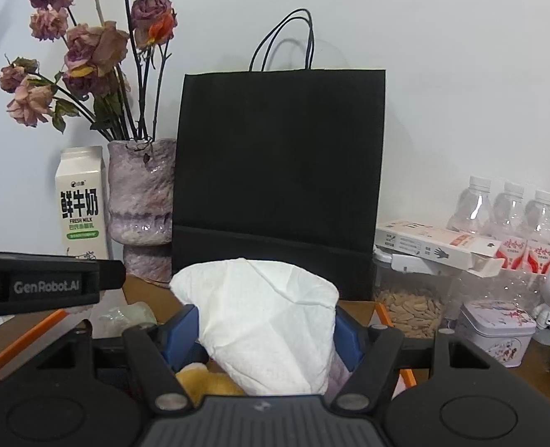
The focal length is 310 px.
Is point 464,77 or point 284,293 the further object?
point 464,77

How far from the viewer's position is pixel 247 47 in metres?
0.42

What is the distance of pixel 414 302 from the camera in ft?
1.11

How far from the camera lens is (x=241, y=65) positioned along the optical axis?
430mm

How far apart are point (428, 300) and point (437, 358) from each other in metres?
0.30

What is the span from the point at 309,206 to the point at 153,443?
0.31 meters

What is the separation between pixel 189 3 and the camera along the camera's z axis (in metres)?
0.42

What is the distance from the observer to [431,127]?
15.12 inches

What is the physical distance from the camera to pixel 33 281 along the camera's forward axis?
0.09 meters

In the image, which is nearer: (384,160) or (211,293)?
(211,293)

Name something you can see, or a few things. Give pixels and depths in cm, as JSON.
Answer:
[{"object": "crumpled white tissue", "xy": [263, 321], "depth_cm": 13.4}, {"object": "seed jar", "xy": [408, 304], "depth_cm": 33.8}, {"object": "small tin", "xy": [495, 329], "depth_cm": 27.8}]

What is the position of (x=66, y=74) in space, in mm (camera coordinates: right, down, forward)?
(-248, -185, 277)

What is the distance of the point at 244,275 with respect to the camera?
16.1cm

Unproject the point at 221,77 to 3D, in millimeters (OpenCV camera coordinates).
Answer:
(-64, -178, 342)

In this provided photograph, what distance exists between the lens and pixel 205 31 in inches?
16.97

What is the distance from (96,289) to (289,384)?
0.303 ft

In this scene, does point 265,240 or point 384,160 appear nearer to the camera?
point 265,240

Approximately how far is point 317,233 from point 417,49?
0.31 metres
